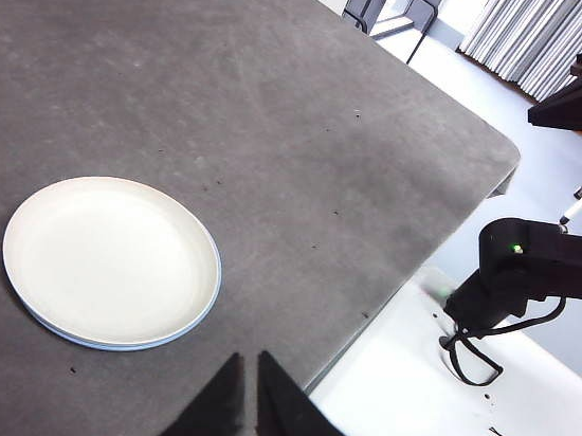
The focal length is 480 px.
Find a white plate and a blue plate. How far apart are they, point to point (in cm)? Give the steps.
White plate: pixel (107, 259), depth ≈ 48.8 cm
Blue plate: pixel (179, 331), depth ≈ 45.7 cm
Difference in the image plane ≈ 10.3 cm
Depth difference = 48.8 - 45.7 = 3.1 cm
Total distance = √(difference in the image plane² + depth difference²) = √(10.3² + 3.1²) = 10.8 cm
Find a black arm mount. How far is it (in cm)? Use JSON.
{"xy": [512, 278], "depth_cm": 50.3}
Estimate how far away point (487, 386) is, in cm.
54.2
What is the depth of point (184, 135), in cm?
65.7
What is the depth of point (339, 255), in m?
0.606
